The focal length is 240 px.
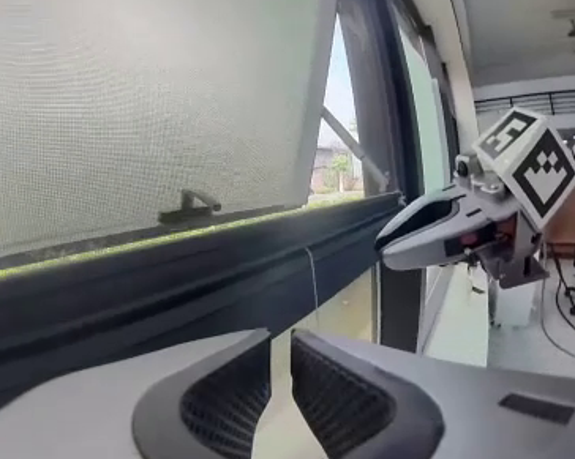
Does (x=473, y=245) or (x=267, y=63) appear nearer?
(x=473, y=245)

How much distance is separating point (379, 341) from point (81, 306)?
790 millimetres

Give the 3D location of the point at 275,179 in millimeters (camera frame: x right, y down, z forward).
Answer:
(-34, -145, 669)

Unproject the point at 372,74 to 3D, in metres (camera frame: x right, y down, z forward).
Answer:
(0.226, -0.406, 0.539)

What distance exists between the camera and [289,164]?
0.694 metres

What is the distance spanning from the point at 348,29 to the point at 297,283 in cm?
72.4

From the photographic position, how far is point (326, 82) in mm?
619

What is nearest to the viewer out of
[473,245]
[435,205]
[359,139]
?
[473,245]

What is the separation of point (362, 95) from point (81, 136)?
65.1 cm

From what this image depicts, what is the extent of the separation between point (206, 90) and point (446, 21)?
2530 mm

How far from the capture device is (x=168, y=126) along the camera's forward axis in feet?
1.322

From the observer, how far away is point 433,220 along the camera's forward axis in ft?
0.784

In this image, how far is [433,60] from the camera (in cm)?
168.0

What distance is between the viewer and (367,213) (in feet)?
1.280

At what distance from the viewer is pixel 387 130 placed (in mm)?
543

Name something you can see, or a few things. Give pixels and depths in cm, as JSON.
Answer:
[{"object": "bar", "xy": [93, 305], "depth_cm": 11.6}]

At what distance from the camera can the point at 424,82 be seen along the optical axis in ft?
4.595

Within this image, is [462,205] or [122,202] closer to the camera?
[462,205]
